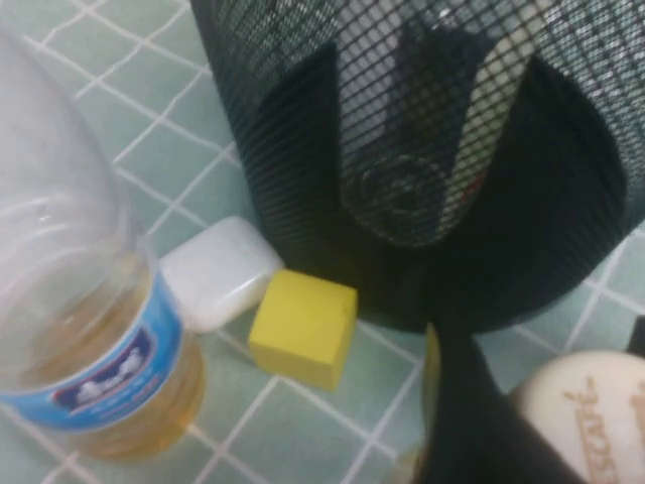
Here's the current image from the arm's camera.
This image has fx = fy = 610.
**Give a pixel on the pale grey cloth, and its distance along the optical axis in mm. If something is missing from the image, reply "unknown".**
unknown

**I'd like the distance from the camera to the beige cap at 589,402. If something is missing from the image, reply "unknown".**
Around 122 mm.

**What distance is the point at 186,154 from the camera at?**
Around 415 mm.

